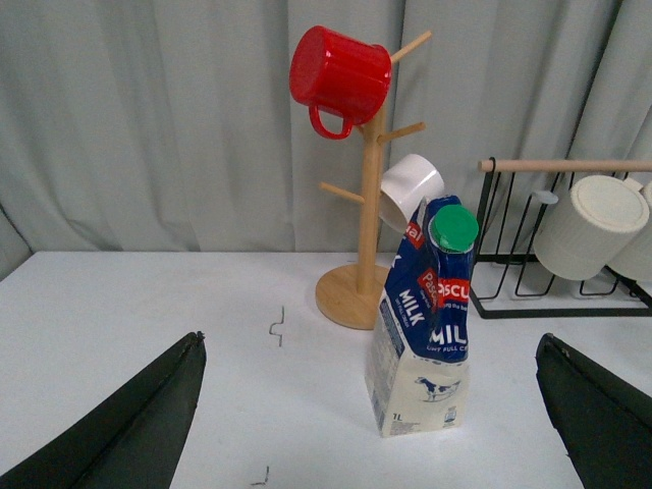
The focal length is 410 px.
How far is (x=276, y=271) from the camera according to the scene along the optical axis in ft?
1.89

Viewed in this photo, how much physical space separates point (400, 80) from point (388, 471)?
0.39 m

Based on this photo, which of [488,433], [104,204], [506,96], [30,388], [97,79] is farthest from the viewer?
[104,204]

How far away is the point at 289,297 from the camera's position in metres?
0.52

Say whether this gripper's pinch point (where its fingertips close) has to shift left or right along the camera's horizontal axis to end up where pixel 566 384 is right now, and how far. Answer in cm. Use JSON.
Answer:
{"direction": "right", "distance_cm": 4.4}

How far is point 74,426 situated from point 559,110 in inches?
22.23

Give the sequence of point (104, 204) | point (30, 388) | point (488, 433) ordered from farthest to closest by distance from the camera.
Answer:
1. point (104, 204)
2. point (30, 388)
3. point (488, 433)

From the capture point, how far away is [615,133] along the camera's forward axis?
1.631 ft

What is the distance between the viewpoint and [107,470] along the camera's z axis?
64 mm

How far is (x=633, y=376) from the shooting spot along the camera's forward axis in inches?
16.44

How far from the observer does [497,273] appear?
1.879 feet

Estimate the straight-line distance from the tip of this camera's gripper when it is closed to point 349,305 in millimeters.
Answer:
391

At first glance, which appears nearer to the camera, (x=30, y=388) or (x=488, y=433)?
(x=488, y=433)

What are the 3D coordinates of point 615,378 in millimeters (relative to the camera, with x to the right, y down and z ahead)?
(59, 26, 82)

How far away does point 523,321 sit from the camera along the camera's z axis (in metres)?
0.49

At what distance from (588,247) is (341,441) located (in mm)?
316

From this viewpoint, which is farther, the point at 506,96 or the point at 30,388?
the point at 506,96

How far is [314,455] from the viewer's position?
34.0cm

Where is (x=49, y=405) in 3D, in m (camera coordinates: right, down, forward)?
(-0.260, 0.146, 0.379)

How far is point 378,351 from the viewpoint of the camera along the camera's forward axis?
1.190ft

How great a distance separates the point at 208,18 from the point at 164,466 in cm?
44.5

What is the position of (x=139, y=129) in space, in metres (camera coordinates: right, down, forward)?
(-0.225, -0.146, 0.487)

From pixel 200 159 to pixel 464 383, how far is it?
0.39 metres

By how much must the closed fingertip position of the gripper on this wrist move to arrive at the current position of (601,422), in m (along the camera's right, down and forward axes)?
(0.045, 0.012, -0.023)

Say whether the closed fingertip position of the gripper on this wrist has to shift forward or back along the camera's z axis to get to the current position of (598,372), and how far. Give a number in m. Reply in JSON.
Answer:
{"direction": "back", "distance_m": 0.018}

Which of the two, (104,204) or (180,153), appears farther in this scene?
(104,204)

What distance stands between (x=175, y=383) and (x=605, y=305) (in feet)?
1.89
